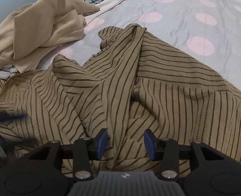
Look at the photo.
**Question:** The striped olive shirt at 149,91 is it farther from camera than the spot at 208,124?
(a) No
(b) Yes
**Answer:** (b) Yes

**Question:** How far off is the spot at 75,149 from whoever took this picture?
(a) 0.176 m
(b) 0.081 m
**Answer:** (b) 0.081 m

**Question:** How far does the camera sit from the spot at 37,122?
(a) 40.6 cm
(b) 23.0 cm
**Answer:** (b) 23.0 cm

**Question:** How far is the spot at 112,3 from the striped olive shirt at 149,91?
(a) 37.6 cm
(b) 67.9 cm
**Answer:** (a) 37.6 cm

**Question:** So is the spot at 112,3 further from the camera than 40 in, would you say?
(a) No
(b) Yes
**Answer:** (a) No

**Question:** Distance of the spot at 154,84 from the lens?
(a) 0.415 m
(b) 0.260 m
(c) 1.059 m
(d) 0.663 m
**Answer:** (b) 0.260 m

